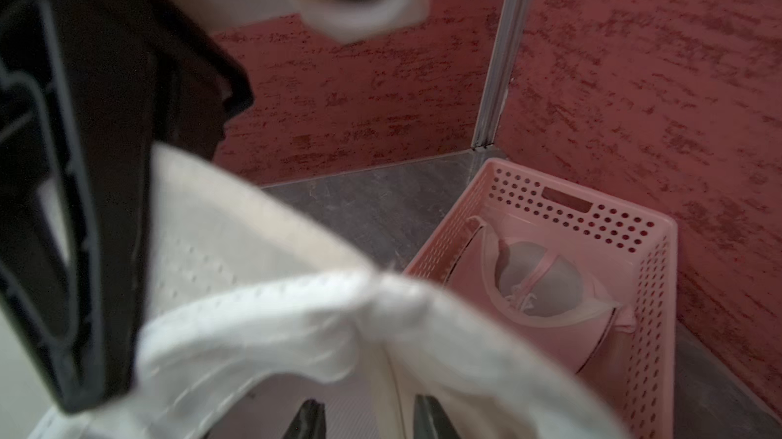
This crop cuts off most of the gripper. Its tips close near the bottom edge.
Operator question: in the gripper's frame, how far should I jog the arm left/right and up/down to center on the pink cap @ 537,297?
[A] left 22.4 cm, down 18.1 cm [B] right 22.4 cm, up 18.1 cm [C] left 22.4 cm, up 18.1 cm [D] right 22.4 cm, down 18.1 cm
D
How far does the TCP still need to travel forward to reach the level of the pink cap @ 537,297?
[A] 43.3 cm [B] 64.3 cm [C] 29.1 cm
C
